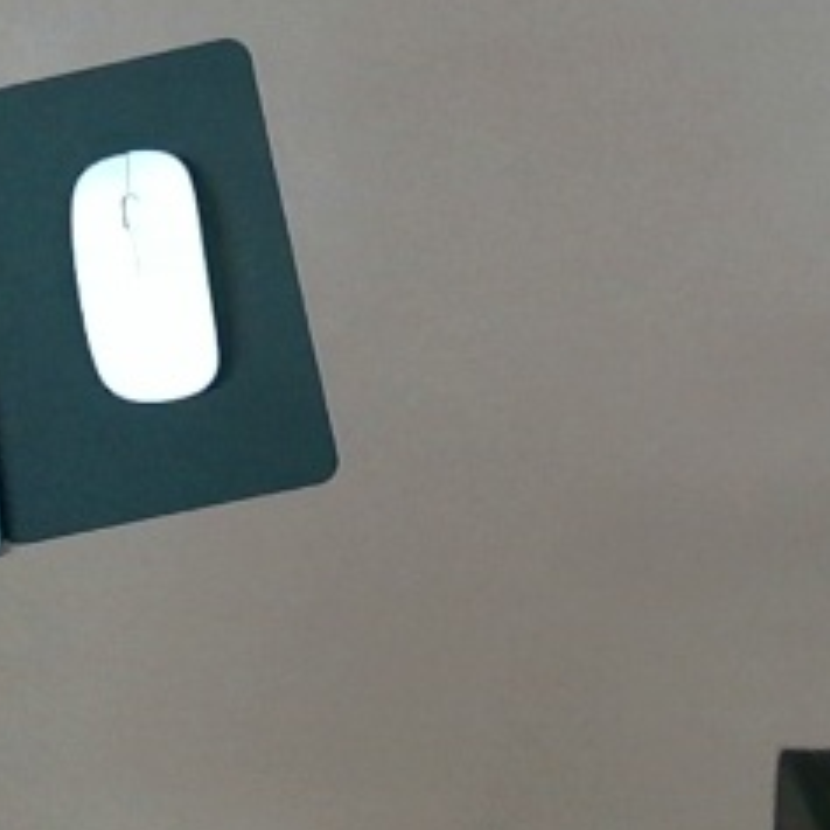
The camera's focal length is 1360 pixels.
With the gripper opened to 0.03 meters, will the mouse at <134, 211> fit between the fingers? no
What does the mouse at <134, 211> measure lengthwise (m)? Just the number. 0.113
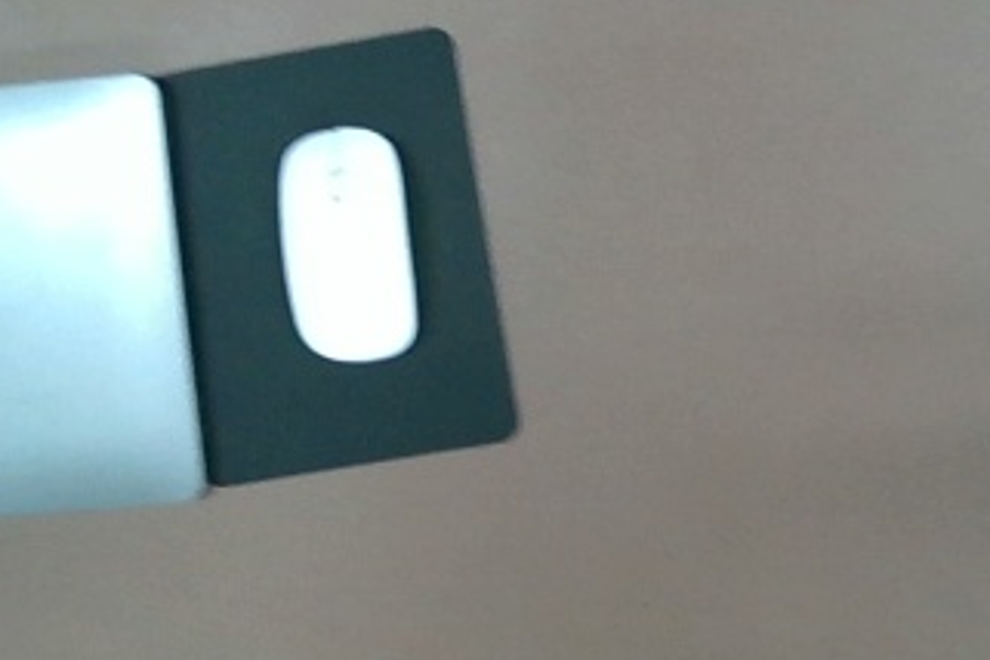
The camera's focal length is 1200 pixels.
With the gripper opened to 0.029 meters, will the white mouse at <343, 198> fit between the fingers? no
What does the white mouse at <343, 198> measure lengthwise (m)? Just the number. 0.117
